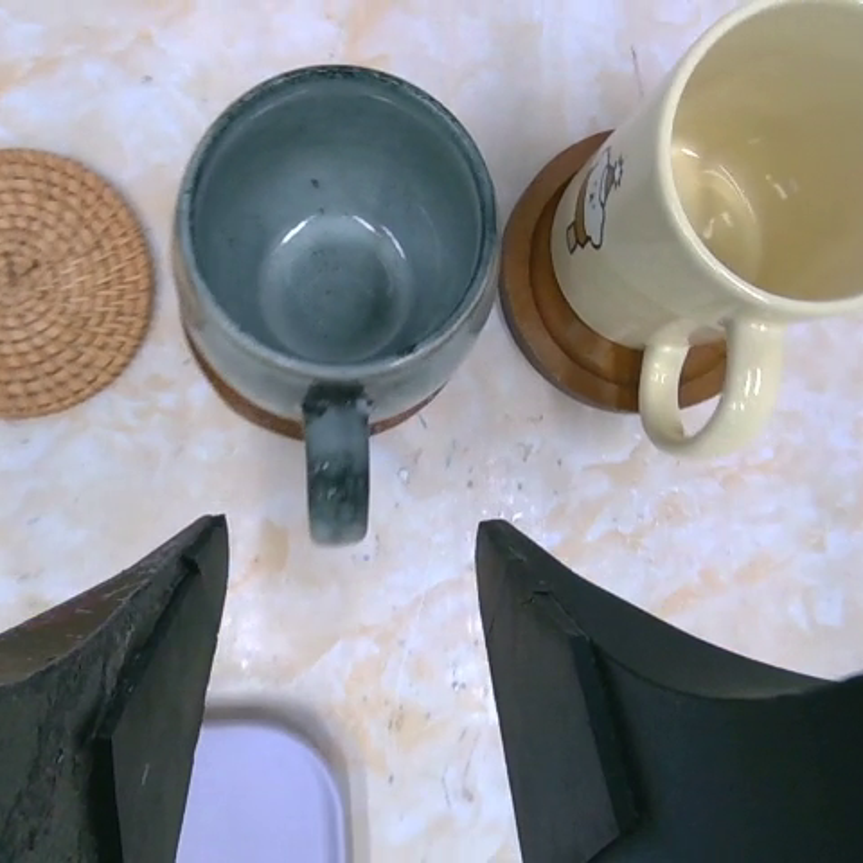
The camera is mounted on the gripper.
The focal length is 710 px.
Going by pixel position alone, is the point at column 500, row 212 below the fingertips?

No.

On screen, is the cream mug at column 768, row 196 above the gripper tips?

Yes.

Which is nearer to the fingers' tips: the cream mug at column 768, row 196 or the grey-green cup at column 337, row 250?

The grey-green cup is closer.

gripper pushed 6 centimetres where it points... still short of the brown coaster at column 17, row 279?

yes

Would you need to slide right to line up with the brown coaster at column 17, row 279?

no

